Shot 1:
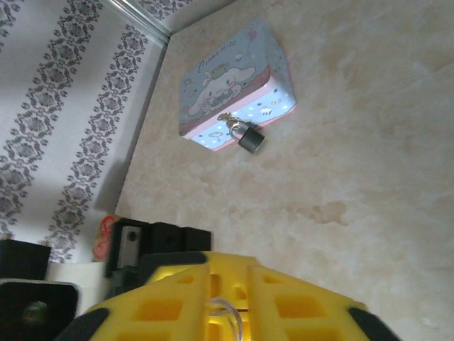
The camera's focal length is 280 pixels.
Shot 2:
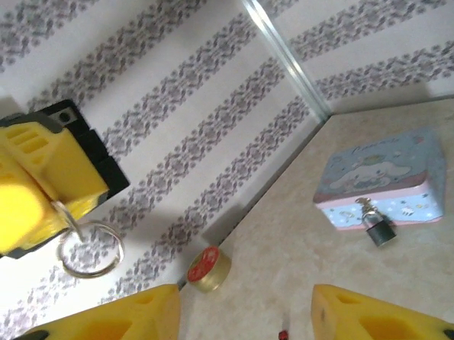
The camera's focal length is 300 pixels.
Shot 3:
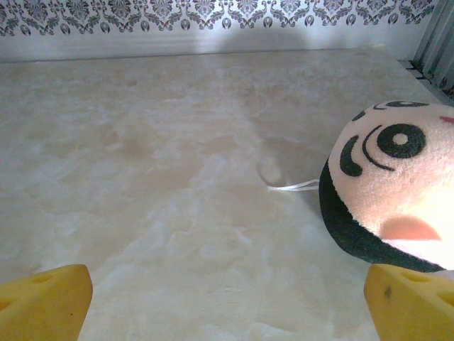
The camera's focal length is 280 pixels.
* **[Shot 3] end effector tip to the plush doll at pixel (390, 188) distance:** 8.7 centimetres.
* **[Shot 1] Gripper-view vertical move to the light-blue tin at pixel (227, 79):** Up.
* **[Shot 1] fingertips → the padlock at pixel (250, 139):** 32.9 centimetres.
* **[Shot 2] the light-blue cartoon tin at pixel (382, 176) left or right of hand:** Right.
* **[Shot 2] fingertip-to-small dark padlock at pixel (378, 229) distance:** 39.3 centimetres.
